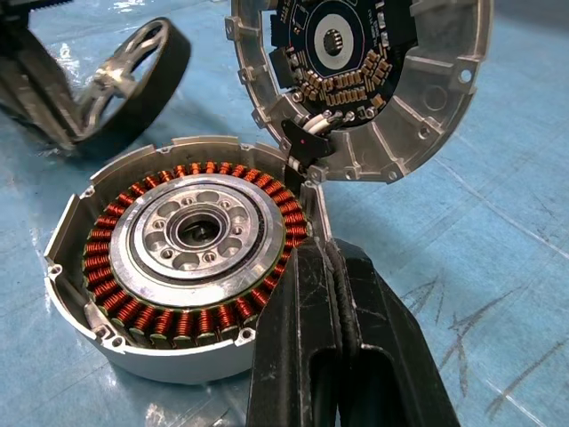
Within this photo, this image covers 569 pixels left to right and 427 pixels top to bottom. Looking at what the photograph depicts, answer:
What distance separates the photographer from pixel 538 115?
0.222 m

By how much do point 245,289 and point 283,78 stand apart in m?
0.076

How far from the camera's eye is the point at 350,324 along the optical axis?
0.208 ft

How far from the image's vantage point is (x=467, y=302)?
0.135m

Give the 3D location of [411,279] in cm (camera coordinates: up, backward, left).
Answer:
(-2.7, -14.2, -5.3)

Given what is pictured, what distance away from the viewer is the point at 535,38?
303mm

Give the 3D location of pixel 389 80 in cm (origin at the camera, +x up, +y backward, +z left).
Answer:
(3.8, -10.0, -3.2)

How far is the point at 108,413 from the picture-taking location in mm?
110

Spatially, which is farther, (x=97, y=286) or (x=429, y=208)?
(x=429, y=208)

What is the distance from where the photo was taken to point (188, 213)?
0.129 metres

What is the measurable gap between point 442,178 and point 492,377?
99 mm

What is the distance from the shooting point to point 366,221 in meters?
0.163

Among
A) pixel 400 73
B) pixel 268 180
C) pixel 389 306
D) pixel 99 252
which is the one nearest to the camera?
pixel 389 306

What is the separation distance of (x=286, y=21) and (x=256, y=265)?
0.082m

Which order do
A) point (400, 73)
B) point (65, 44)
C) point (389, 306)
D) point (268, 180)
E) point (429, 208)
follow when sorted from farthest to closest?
point (65, 44), point (429, 208), point (268, 180), point (400, 73), point (389, 306)

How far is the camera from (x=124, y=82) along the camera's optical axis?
170mm

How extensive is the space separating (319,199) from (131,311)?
7.2cm

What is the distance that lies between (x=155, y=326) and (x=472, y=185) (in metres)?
0.161

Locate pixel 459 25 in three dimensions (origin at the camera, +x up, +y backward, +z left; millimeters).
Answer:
(43, -79, -41)

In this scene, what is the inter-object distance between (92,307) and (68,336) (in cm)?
2.5

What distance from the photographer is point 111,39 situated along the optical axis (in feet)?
1.016

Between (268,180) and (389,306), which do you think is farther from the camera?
(268,180)

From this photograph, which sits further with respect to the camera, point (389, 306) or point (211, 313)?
point (211, 313)
